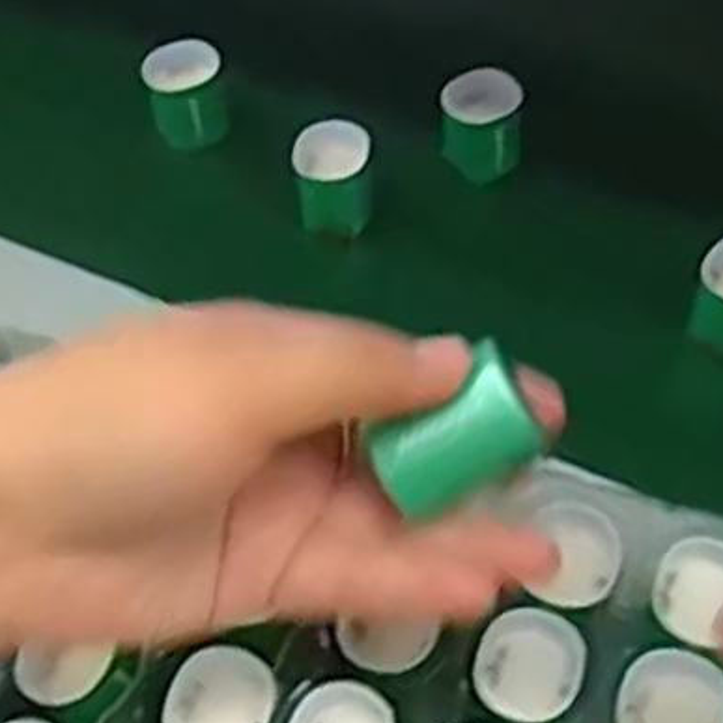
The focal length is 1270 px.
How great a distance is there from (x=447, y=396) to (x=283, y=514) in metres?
0.053

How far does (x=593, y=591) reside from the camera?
0.363 m

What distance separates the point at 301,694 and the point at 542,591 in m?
0.073

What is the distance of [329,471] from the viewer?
12.35 inches

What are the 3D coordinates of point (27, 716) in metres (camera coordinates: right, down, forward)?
(-0.090, 0.095, 0.347)

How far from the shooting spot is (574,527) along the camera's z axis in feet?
1.207

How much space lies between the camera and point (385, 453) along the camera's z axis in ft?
0.964

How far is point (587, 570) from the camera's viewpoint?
36.4 cm

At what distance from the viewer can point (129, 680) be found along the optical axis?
1.149ft

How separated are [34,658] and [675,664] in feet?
0.583

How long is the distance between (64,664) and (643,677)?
0.164m

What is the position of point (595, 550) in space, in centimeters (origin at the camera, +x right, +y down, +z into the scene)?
(6.7, 5.4, 36.6)

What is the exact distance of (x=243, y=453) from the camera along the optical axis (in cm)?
27.9

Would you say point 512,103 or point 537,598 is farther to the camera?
point 512,103

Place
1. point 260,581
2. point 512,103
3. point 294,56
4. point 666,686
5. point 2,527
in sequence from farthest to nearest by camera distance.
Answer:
point 294,56 → point 512,103 → point 666,686 → point 260,581 → point 2,527

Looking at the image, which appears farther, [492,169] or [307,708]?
[492,169]

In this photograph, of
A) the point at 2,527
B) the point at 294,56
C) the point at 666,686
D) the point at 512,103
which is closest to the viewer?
the point at 2,527

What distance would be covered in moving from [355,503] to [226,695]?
85mm

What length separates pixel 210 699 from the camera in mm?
361

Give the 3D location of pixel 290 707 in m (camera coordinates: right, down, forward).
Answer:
(-0.019, 0.092, 0.347)

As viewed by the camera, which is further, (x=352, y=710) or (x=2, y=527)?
(x=352, y=710)

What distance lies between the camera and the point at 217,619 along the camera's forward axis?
11.91 inches

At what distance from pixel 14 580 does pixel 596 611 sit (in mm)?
163
